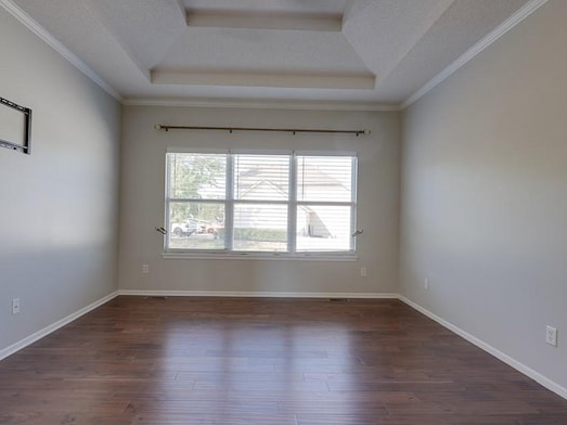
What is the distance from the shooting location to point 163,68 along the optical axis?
11.9 feet

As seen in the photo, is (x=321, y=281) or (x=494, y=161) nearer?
(x=494, y=161)

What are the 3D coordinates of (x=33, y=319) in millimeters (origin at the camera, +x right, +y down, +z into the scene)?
(-2032, 867, 2623)

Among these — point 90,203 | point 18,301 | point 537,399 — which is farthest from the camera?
point 90,203

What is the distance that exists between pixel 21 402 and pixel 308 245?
3.23m

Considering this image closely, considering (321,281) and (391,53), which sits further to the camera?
(321,281)

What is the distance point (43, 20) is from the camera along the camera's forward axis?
8.20ft

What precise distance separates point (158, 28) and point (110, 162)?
1.73m

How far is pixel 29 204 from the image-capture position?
2.56 metres

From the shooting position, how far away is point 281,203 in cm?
440

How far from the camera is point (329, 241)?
444 centimetres

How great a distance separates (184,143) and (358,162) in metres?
2.26

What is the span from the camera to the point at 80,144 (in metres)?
3.30

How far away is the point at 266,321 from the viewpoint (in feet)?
11.1

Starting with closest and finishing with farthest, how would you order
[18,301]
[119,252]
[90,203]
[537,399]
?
[537,399] < [18,301] < [90,203] < [119,252]

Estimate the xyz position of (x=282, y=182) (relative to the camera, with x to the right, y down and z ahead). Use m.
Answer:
(-0.02, -0.39, 4.40)

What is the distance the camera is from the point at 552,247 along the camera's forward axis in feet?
7.23

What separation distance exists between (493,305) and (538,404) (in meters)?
0.83

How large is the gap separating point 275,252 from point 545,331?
2801 mm

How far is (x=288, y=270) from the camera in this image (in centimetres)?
437

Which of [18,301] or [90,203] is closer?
[18,301]

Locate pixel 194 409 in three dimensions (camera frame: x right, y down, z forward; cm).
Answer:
(-49, 109, 183)

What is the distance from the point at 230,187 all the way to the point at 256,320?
69.3 inches
